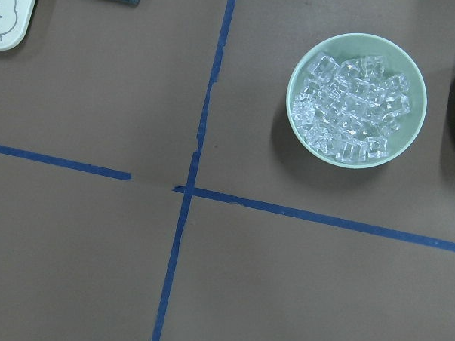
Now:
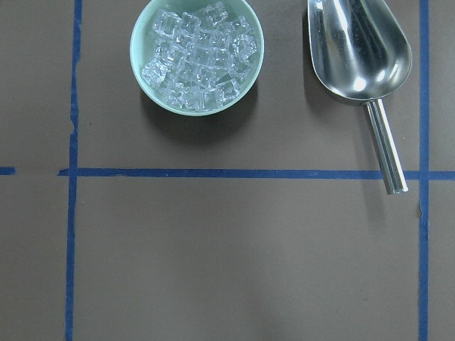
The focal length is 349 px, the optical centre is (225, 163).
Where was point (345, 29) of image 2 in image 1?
out of view
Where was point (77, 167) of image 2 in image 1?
[194, 186]
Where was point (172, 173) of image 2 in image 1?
[289, 212]
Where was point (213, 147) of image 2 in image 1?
[335, 195]
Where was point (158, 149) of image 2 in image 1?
[278, 185]
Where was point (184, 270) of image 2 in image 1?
[283, 312]
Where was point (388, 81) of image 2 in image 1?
out of view
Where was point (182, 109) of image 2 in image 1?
[320, 153]
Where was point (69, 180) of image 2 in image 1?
[184, 198]
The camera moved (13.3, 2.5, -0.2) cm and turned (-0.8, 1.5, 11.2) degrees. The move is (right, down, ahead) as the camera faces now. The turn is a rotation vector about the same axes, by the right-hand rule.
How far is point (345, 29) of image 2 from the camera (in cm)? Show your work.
In image 1: out of view, so can't triangulate
Depth by eye: about 37.8 cm
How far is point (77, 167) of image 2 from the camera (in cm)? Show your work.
In image 1: (194, 186)
Lens distortion: small
Without the rotation = (194, 186) rotated by (0.8, -1.5, -11.2) degrees = (189, 188)
Disparity in x = 189 - 77 = 112 px
Pixels from centre = 189 - 225 = -36 px
Depth = (focal length * move right - pixels from centre * move ahead) / disparity = (349 * 13.3 - (-36) * (-0.2)) / 112 = (4641.7 - 7.2) / 112 = 4634.5 / 112 = 41.4 cm
